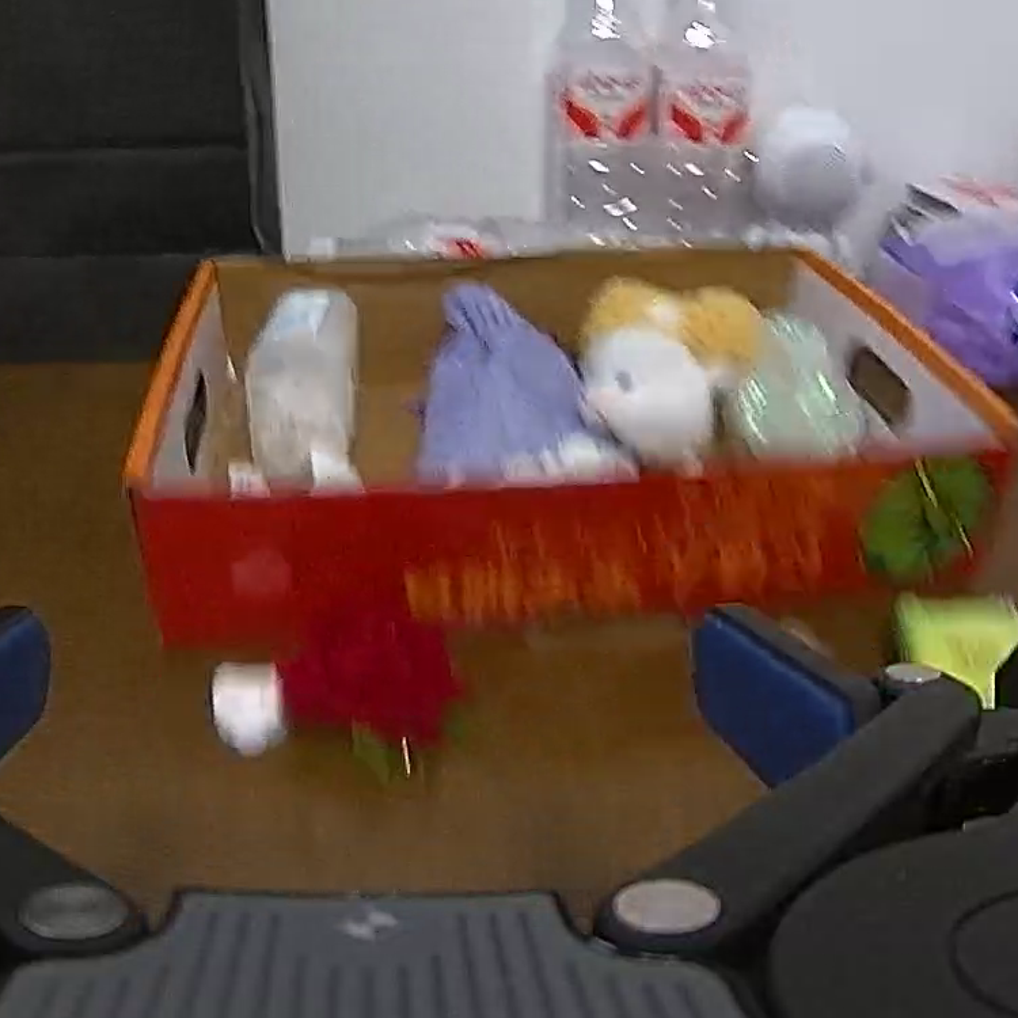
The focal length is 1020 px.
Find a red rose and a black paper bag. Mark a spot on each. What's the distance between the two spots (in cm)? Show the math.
Red rose: pixel (375, 672), depth ≈ 30.0 cm
Black paper bag: pixel (57, 78), depth ≈ 53.1 cm
Offset across the image ≈ 31.0 cm
Depth offset = 53.1 − 30.0 = 23.1 cm
Distance = √(offset across the image² + depth offset²) = √(31.0² + 23.1²) = 38.7 cm
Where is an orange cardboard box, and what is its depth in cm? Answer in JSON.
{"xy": [239, 568], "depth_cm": 33.1}
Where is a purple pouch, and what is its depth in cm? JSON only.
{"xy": [992, 292], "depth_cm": 51.3}
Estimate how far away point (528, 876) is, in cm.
25.6
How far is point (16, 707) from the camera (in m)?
0.13
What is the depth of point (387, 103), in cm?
65.1
